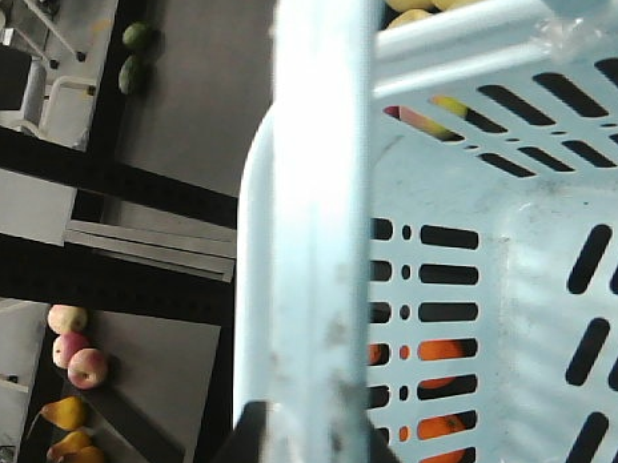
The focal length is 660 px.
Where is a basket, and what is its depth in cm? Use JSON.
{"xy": [558, 226], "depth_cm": 30.4}
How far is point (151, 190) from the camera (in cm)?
79.5
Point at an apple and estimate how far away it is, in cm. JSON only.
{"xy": [87, 366], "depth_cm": 134.2}
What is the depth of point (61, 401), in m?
1.411
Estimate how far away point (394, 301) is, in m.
0.281
